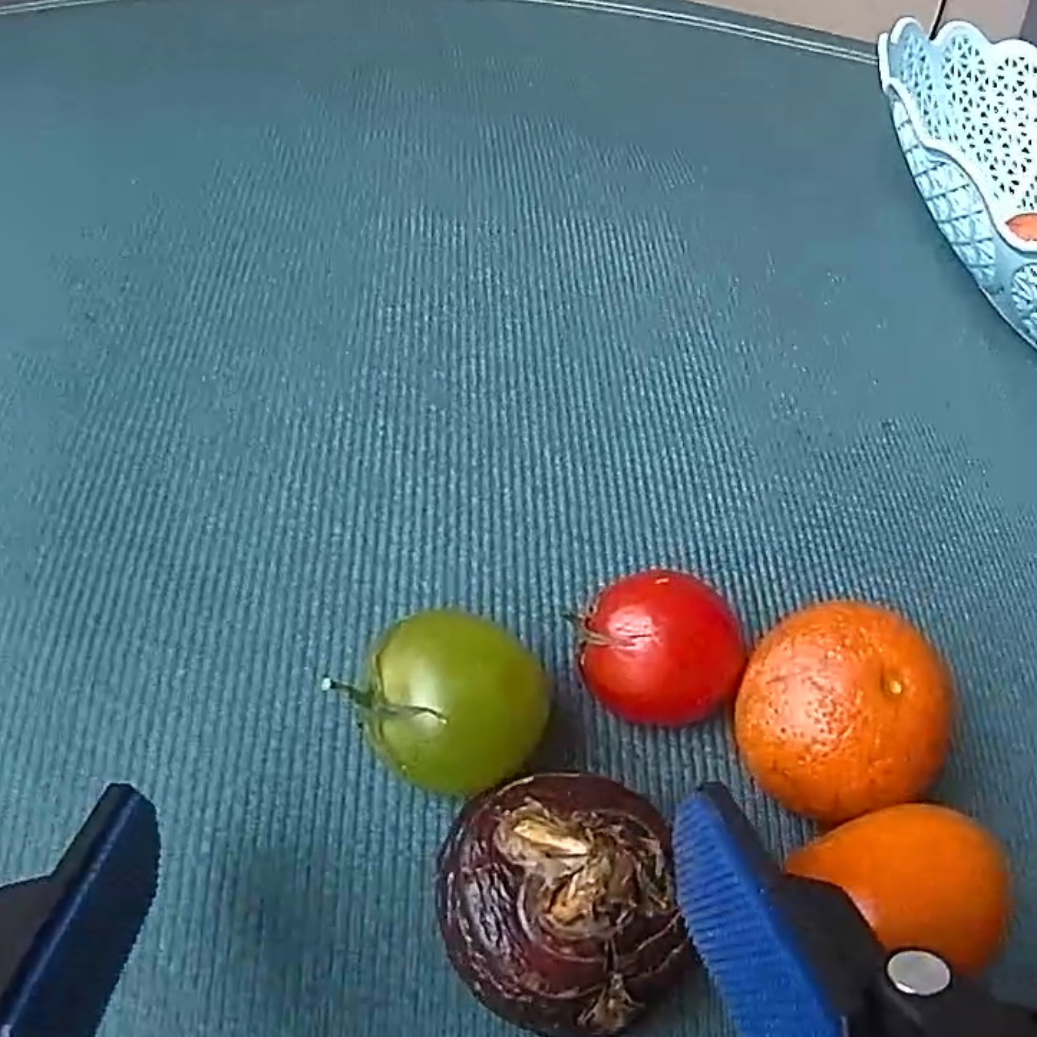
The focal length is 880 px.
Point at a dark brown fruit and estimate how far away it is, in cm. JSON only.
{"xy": [558, 911], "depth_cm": 11.2}
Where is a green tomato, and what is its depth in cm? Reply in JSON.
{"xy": [455, 697], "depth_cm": 12.7}
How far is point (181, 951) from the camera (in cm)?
12.5
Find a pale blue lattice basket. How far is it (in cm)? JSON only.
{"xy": [996, 134], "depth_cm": 28.0}
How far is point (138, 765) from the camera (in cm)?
14.3
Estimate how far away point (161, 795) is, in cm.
14.0
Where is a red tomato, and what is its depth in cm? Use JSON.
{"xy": [661, 646], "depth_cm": 14.0}
